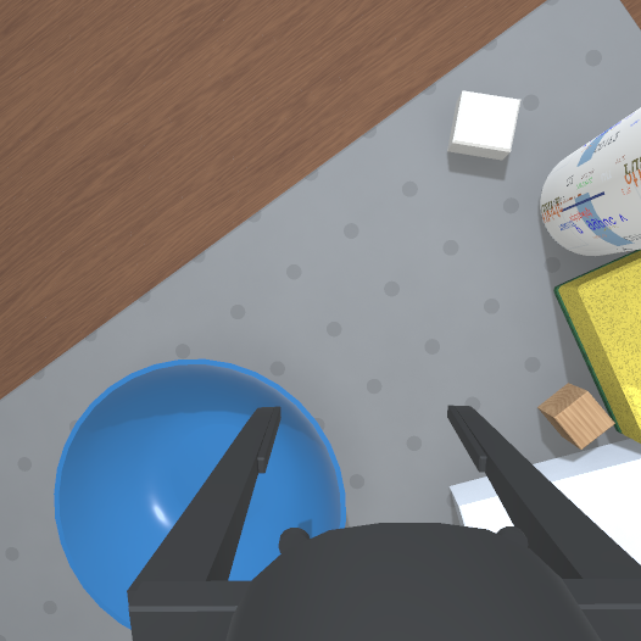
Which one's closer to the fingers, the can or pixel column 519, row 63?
The can.

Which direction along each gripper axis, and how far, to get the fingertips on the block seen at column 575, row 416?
12.9 cm to the right, then 3.9 cm down, then 7.9 cm forward.

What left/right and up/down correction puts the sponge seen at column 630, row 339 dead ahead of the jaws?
15.3 cm to the right, then 0.8 cm up.

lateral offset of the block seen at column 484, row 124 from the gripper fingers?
7.7 cm to the right.

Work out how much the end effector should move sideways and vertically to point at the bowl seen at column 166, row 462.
12.4 cm to the left, then 8.5 cm down.

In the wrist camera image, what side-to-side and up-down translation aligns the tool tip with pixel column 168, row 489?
12.3 cm to the left, then 10.2 cm down.

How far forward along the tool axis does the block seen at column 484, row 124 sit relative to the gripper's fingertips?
11.6 cm.

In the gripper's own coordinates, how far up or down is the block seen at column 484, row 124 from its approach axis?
12.8 cm up.

